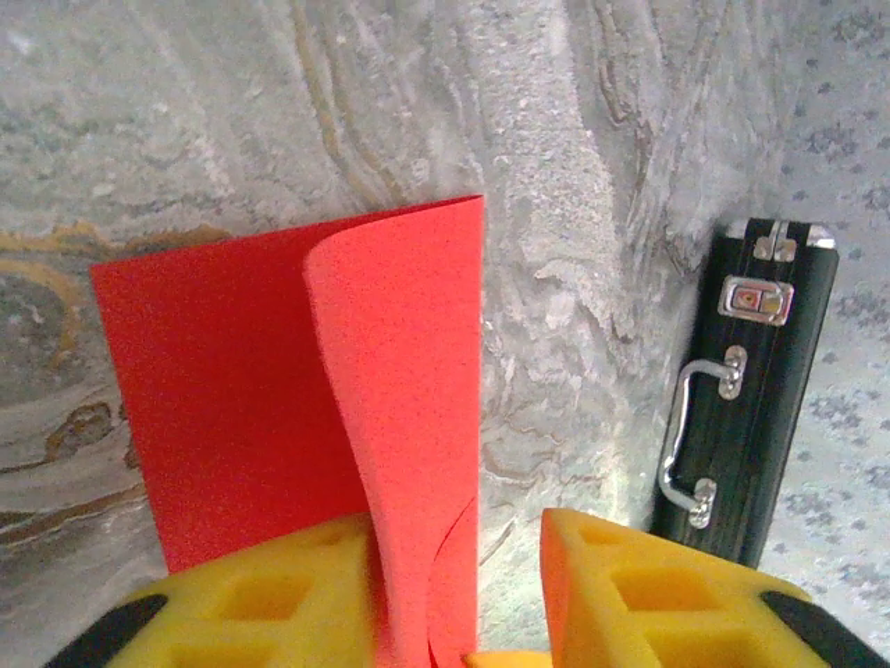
Estimate how much forward motion is left before the fingertips draw even with the metal handle seen at <697, 504>. Report lengths in cm. Answer in JSON. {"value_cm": 22.2}
In the gripper frame, how far must I translate up or down so I'm aligned with the red paper seen at <257, 400> in cm? Answer in JSON. Positive means up. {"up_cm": 1.7}
Sideways adjustment for the metal handle seen at <697, 504> in cm? Answer in JSON. Use signs: + is right. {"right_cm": 16.6}
Left/right offset of the red paper seen at <257, 400> with respect to the end effector in cm? Answer in JSON. Count right as positive. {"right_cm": -3.8}
please estimate depth for the red paper seen at <257, 400>
Report lengths in cm. Answer in JSON. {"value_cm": 10.1}
